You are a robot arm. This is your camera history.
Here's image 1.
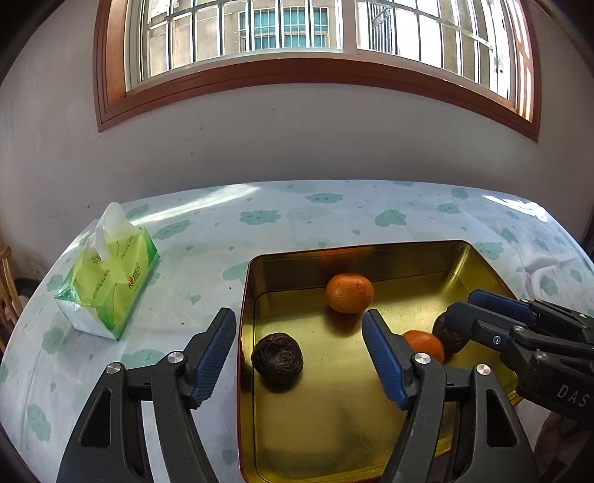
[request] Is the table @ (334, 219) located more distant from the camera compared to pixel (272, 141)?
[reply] No.
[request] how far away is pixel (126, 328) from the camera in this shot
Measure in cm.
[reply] Its depth is about 18.1 centimetres.
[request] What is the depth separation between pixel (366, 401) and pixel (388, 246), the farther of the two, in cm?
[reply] That's about 7.0 centimetres.
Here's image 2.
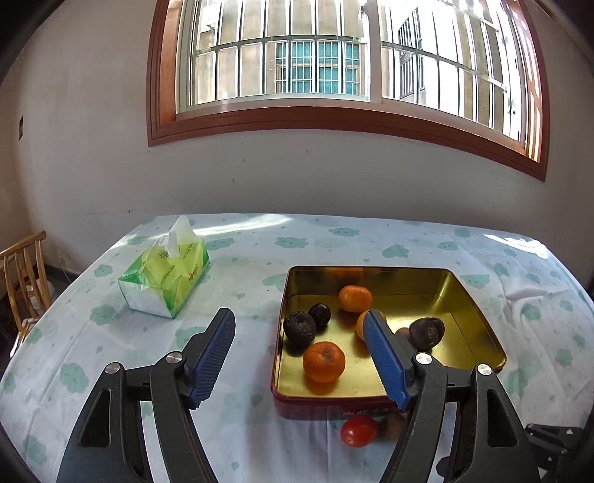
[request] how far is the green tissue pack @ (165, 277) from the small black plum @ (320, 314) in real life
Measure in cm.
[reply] About 20.4 centimetres.
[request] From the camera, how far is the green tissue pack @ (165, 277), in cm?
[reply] Its depth is about 26.2 centimetres.
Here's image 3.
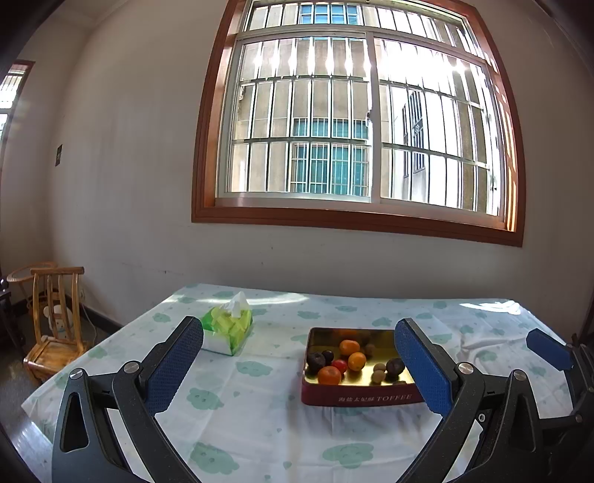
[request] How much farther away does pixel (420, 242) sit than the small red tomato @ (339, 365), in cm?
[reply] That's about 41.0 centimetres.
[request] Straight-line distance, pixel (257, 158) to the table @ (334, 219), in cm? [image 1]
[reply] The distance is about 31.9 centimetres.
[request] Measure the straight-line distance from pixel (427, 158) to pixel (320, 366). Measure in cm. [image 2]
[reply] approx 64.6 centimetres
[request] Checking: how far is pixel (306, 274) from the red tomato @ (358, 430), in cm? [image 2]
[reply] Around 19.8 centimetres, point to point.
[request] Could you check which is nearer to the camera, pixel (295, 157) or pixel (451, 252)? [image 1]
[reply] Pixel (451, 252) is closest.
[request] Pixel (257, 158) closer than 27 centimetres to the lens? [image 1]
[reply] No.
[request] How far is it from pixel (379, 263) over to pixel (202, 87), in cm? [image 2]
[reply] ~90.8 centimetres
